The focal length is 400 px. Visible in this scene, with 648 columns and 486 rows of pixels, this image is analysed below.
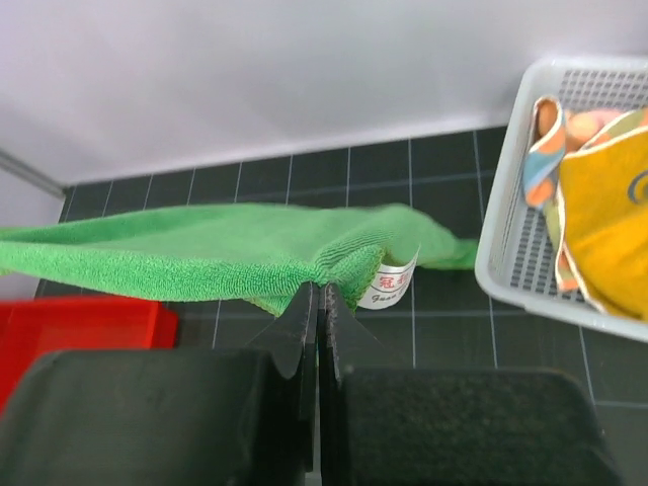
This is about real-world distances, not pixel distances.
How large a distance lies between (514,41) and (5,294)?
99.6 cm

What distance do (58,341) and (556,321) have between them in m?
0.832

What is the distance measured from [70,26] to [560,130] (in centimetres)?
66.7

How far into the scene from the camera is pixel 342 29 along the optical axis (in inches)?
20.09

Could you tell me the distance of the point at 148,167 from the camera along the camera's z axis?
32.26 inches

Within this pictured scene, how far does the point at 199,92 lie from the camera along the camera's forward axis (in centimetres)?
62.6

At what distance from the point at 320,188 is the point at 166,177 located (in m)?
0.340

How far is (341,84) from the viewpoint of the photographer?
59.7 cm

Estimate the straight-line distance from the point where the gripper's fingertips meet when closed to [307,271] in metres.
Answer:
0.010

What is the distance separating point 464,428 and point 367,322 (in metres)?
0.562

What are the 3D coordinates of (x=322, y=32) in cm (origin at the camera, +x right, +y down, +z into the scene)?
(-0.4, -27.5, 51.6)

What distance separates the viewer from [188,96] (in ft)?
2.088

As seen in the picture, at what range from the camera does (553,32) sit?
50.0 cm

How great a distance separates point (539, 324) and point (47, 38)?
2.532 feet

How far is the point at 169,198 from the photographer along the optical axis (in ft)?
2.574

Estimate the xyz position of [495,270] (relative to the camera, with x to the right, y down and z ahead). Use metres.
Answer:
(0.210, 0.035, 0.487)

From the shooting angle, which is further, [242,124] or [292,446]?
[242,124]

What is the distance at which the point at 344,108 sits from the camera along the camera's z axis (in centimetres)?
64.2

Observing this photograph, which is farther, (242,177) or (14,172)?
(14,172)

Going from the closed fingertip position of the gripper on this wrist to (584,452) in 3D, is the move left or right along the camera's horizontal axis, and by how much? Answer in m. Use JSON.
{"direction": "right", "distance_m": 0.022}

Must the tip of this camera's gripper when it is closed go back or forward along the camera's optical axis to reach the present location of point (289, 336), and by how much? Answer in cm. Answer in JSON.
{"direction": "back", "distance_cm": 5.9}

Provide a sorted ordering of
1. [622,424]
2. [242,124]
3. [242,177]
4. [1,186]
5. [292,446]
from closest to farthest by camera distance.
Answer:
1. [292,446]
2. [622,424]
3. [242,124]
4. [242,177]
5. [1,186]

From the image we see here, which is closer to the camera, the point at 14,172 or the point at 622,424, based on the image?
the point at 622,424

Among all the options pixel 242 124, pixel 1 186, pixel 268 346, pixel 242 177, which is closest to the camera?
pixel 268 346

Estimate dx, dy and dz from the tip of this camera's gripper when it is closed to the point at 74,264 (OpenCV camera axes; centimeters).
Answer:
(-12.2, -0.7, 4.6)

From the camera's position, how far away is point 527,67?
1.805 feet

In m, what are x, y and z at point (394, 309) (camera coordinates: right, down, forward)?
(0.100, 0.097, 0.577)
